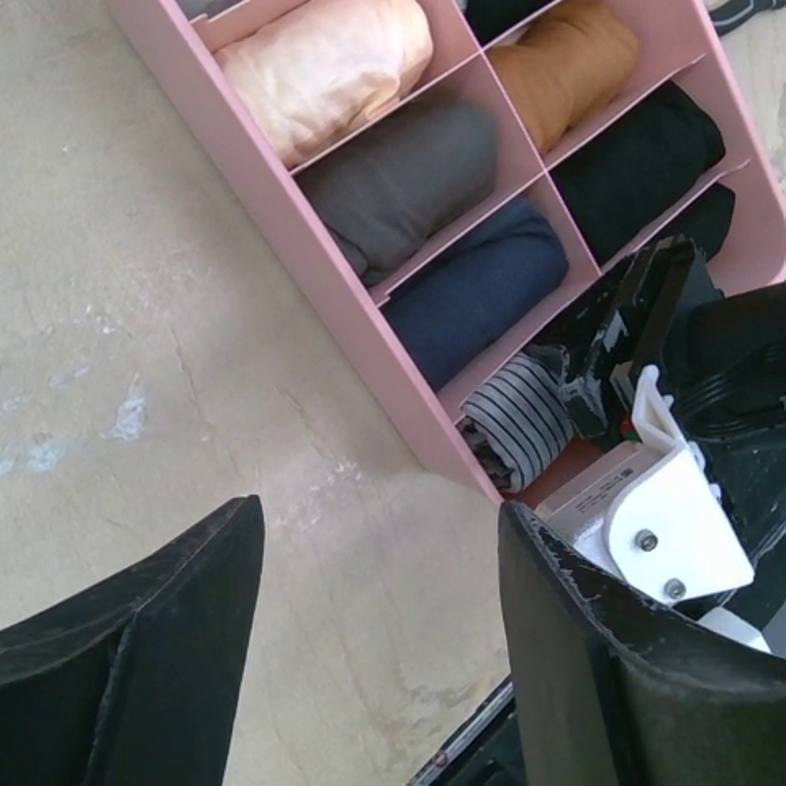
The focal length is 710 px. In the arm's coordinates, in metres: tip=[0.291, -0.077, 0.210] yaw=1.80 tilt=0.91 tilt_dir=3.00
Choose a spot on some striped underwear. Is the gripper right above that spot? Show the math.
Striped underwear: at (521, 418)
Where the gripper would land: (209, 443)
Gap right in the image: about 0.115 m
Gap up in the image: about 0.014 m
Image right, in the arm's axes = (cos(yaw), sin(yaw)) = (cos(1.80), sin(1.80)) = (-0.227, 0.974)
Image up, in the arm's axes = (-sin(yaw), cos(yaw)) = (-0.974, -0.227)
Move = gap right * image right + gap up * image up = 0.115 * (-0.227, 0.974) + 0.014 * (-0.974, -0.227) = (-0.040, 0.109) m
New position = tip + move = (0.291, -0.077) + (-0.040, 0.109) = (0.251, 0.032) m
Distance to move = sqrt((-0.040)^2 + 0.109^2) = 0.116 m
Lined up (within 0.02 m)? 0.116 >= 0.02, so no
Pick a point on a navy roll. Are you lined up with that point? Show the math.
Navy roll: at (474, 295)
Where the gripper would land: (209, 443)
Gap right in the image: about 0.109 m
Gap up in the image: about 0.069 m
Image right, in the arm's axes = (cos(yaw), sin(yaw)) = (cos(1.80), sin(1.80)) = (-0.227, 0.974)
Image up, in the arm's axes = (-sin(yaw), cos(yaw)) = (-0.974, -0.227)
Move = gap right * image right + gap up * image up = 0.109 * (-0.227, 0.974) + 0.069 * (-0.974, -0.227) = (-0.092, 0.091) m
New position = tip + move = (0.291, -0.077) + (-0.092, 0.091) = (0.199, 0.014) m
Distance to move = sqrt((-0.092)^2 + 0.091^2) = 0.129 m
Lined up (within 0.02 m)? 0.129 >= 0.02, so no
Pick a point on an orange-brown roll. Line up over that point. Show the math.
Orange-brown roll: at (569, 64)
Where the gripper would land: (209, 443)
Gap right in the image: about 0.158 m
Gap up in the image: about 0.185 m
Image right, in the arm's axes = (cos(yaw), sin(yaw)) = (cos(1.80), sin(1.80)) = (-0.227, 0.974)
Image up, in the arm's axes = (-sin(yaw), cos(yaw)) = (-0.974, -0.227)
Move = gap right * image right + gap up * image up = 0.158 * (-0.227, 0.974) + 0.185 * (-0.974, -0.227) = (-0.216, 0.112) m
New position = tip + move = (0.291, -0.077) + (-0.216, 0.112) = (0.075, 0.035) m
Distance to move = sqrt((-0.216)^2 + 0.112^2) = 0.243 m
Lined up before moving (within 0.02 m)? 0.243 >= 0.02, so no
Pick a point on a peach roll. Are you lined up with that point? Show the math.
Peach roll: at (326, 74)
Where the gripper would land: (209, 443)
Gap right in the image: about 0.035 m
Gap up in the image: about 0.154 m
Image right, in the arm's axes = (cos(yaw), sin(yaw)) = (cos(1.80), sin(1.80)) = (-0.227, 0.974)
Image up, in the arm's axes = (-sin(yaw), cos(yaw)) = (-0.974, -0.227)
Move = gap right * image right + gap up * image up = 0.035 * (-0.227, 0.974) + 0.154 * (-0.974, -0.227) = (-0.158, -0.001) m
New position = tip + move = (0.291, -0.077) + (-0.158, -0.001) = (0.133, -0.078) m
Distance to move = sqrt((-0.158)^2 + (-0.001)^2) = 0.158 m
Lined up (within 0.02 m)? 0.158 >= 0.02, so no
